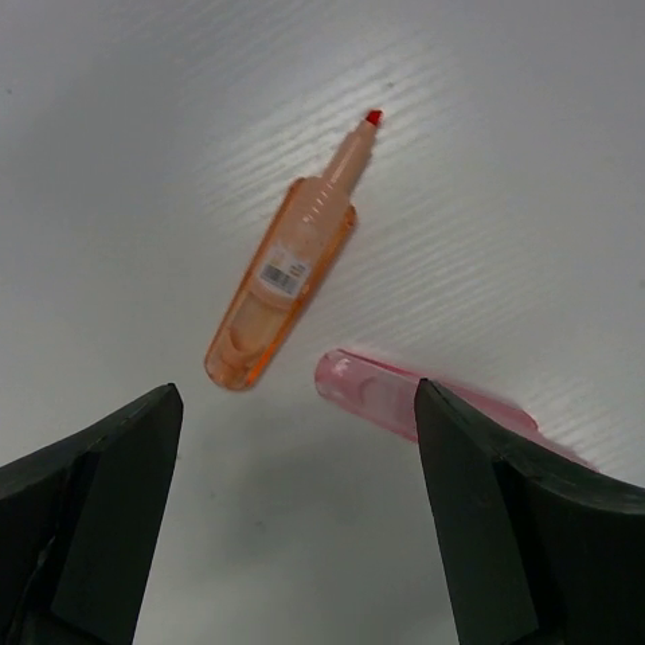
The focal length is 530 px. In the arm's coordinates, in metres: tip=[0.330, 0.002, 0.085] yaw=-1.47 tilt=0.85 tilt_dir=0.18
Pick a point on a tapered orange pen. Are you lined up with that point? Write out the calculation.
Tapered orange pen: pixel (315, 221)
Going straight down, the gripper lands at: (317, 370)
Error right in the picture ~ 0.001 m
Error up in the picture ~ 0.056 m
Picture right, in the arm's axes = (cos(yaw), sin(yaw)) = (cos(-1.47), sin(-1.47)) = (0.101, -0.995)
Picture up, in the arm's axes = (-sin(yaw), cos(yaw)) = (0.995, 0.101)
Move = error right * picture right + error up * picture up = 0.001 * (0.101, -0.995) + 0.056 * (0.995, 0.101) = (0.056, 0.005) m
Target = tip + move = (0.330, 0.002) + (0.056, 0.005) = (0.386, 0.007) m
Length of the move = sqrt(0.056**2 + 0.005**2) = 0.056 m
Lined up (within 0.02 m)? 0.056 >= 0.02, so no
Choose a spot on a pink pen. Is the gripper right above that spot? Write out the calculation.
Pink pen: pixel (374, 390)
Going straight down, the gripper lands at: (317, 370)
Error right in the picture ~ 0.021 m
Error up in the picture ~ -0.008 m
Picture right, in the arm's axes = (cos(yaw), sin(yaw)) = (cos(-1.47), sin(-1.47)) = (0.101, -0.995)
Picture up, in the arm's axes = (-sin(yaw), cos(yaw)) = (0.995, 0.101)
Move = error right * picture right + error up * picture up = 0.021 * (0.101, -0.995) + (-0.008) * (0.995, 0.101) = (-0.006, -0.022) m
Target = tip + move = (0.330, 0.002) + (-0.006, -0.022) = (0.324, -0.020) m
Length of the move = sqrt((-0.006)**2 + (-0.022)**2) = 0.023 m
Lined up (within 0.02 m)? 0.023 >= 0.02, so no
